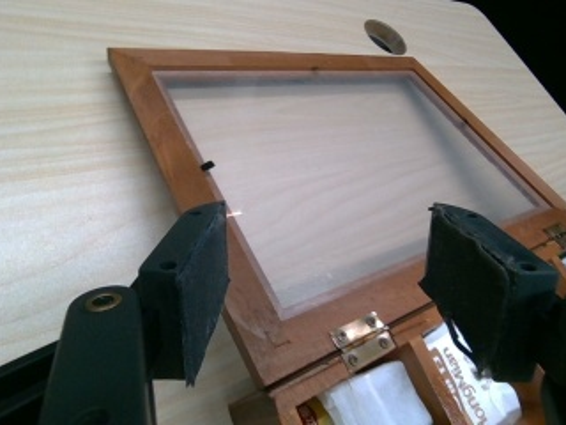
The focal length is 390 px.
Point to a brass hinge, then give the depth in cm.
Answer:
(361, 335), 14.6 cm

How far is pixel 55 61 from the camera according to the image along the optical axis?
8.34 inches

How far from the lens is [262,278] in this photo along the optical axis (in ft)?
0.499

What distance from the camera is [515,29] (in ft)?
2.492

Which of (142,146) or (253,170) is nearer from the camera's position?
(142,146)

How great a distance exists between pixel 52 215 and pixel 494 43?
0.537 m

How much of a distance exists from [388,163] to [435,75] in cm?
16.1

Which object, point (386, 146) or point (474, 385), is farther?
point (386, 146)

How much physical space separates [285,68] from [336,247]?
0.431 feet

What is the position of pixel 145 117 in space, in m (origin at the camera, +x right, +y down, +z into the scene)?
(-0.066, -0.046, 0.188)

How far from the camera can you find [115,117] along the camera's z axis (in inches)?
8.23

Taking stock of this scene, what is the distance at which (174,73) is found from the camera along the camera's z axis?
0.747 feet

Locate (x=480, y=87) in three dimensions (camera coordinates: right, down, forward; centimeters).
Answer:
(21.3, -13.5, 40.6)

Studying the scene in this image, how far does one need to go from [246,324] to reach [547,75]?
0.857 m

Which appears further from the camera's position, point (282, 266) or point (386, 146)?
point (386, 146)

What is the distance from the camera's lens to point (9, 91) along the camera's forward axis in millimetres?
193

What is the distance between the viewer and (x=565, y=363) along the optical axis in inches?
2.42

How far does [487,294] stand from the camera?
0.243ft
